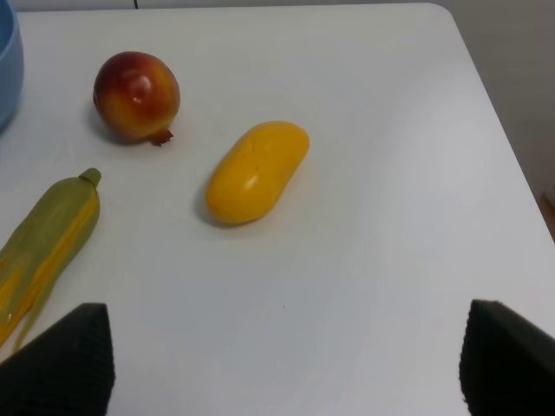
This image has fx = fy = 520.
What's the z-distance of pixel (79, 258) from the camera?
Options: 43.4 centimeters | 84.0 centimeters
43.4 centimeters
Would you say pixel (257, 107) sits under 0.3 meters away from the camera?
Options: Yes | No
No
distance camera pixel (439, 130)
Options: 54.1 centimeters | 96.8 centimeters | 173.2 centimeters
54.1 centimeters
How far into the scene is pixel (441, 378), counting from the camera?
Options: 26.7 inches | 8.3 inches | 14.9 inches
14.9 inches
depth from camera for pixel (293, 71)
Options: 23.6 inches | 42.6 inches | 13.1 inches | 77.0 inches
23.6 inches
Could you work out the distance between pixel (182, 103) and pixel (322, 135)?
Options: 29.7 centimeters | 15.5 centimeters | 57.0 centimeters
15.5 centimeters
